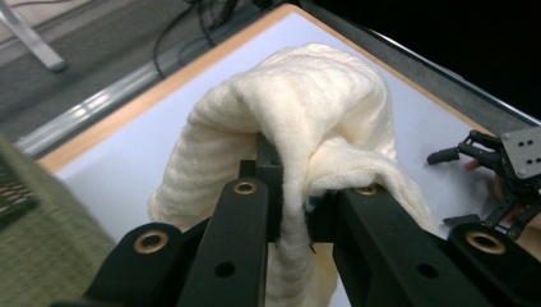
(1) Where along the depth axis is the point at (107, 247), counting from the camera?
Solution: Close to 25.6 cm.
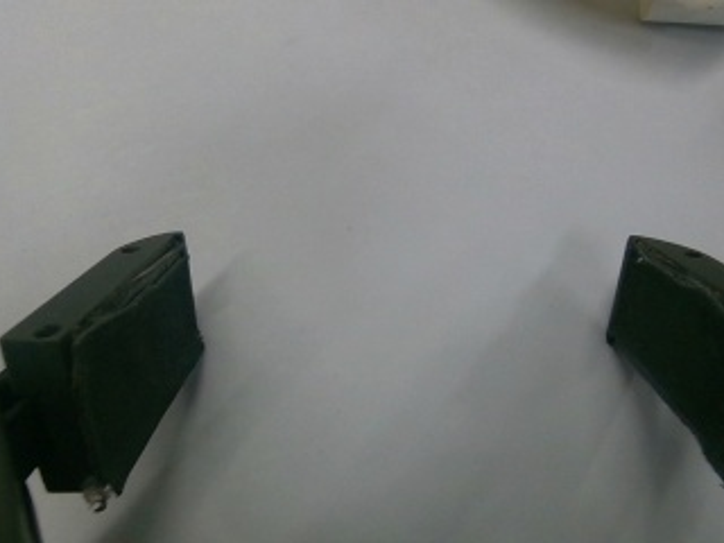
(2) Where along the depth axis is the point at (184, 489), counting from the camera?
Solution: Close to 8.8 cm.
